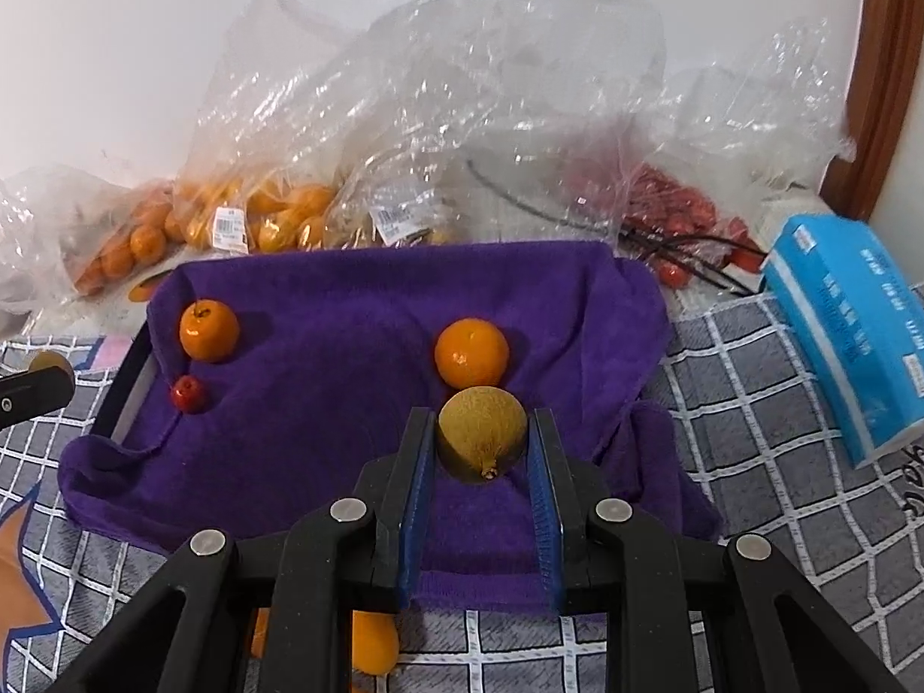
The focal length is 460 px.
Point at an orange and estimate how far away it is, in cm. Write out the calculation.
Position in the image: (471, 352)
Endpoints: (433, 359), (509, 348)
Span in the image = √((509 − 433)² + (359 − 348)²) = 77 px
Real span ≈ 4.2 cm
Distance from the camera = focal length × real span ÷ span in the image = 460 × 4.2 ÷ 77 = 25.1 cm
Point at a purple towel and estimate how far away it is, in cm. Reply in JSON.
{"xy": [352, 395], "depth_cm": 26.0}
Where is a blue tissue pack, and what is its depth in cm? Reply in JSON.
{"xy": [864, 335], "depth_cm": 18.7}
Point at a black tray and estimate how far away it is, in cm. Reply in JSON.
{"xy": [127, 388], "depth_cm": 24.6}
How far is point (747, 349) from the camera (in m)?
0.25
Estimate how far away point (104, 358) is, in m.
0.29
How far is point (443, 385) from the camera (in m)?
0.26
